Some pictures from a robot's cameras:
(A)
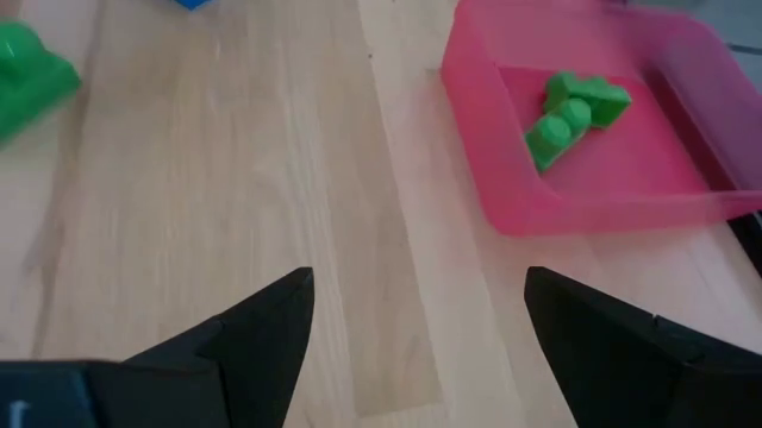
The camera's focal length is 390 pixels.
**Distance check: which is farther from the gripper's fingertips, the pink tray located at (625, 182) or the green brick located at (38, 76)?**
The pink tray.

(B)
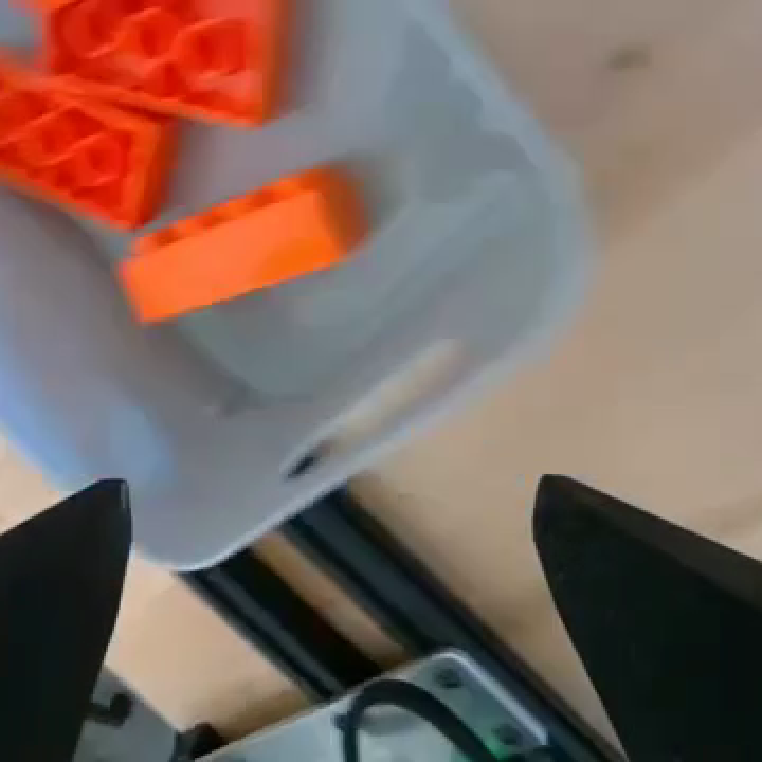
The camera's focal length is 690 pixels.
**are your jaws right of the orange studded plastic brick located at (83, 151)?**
Yes.

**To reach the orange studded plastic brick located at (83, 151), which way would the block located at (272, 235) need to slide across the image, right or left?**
Left.

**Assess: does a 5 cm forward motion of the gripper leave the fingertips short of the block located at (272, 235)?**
Yes.

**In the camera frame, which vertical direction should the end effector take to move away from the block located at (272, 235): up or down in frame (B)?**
Down.

